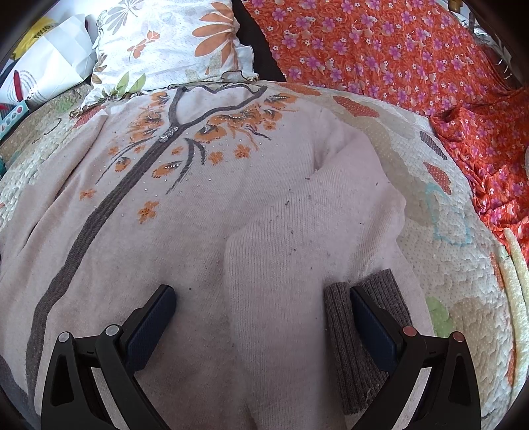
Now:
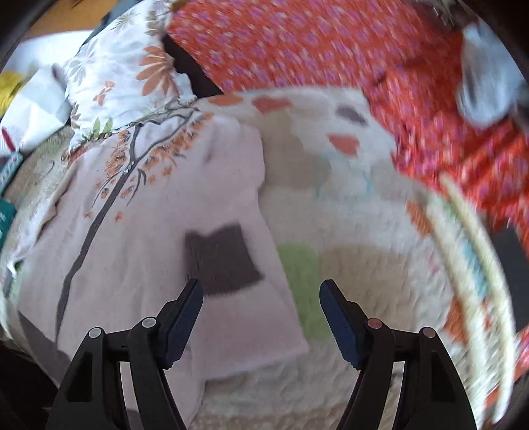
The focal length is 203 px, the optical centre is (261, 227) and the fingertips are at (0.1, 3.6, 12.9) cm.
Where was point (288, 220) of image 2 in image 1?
[422, 266]
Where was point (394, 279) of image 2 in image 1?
[489, 334]
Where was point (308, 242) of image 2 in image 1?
[440, 296]
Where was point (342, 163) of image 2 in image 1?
[444, 200]
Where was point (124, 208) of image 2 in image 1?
[160, 198]
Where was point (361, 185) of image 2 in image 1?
[463, 229]
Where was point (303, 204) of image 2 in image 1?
[429, 245]
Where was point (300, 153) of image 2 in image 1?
[407, 177]
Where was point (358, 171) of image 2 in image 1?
[457, 211]
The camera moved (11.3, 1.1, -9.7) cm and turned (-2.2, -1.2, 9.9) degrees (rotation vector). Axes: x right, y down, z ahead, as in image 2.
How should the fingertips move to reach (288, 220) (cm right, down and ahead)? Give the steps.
Match in image 1: (422, 266)
Lens distortion: too large to triangulate
Estimated depth ≈ 22.4 cm
Right of the camera = (x - centre x) · depth / focal length = (288 - 261) · 22.4 / 203 = 3.0 cm
Down from the camera = (y - centre y) · depth / focal length = (220 - 227) · 22.4 / 203 = -0.8 cm
From the fingertips = (right, down, depth) - fingertips = (3.0, -0.8, 22.4) - (0.1, 3.6, 12.9) = (2.9, -4.4, 9.5) cm
Between the fingers? no
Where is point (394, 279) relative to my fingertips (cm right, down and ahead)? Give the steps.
Match in image 1: (489, 334)
Lens distortion: too large to triangulate
Estimated depth ≈ 17.5 cm
Right of the camera ≈ 14.0 cm
Down from the camera ≈ 5.5 cm
From the fingertips = (right, down, depth) - fingertips = (14.0, 5.5, 17.5) - (0.1, 3.6, 12.9) = (13.9, 1.9, 4.6) cm
Between the fingers? no
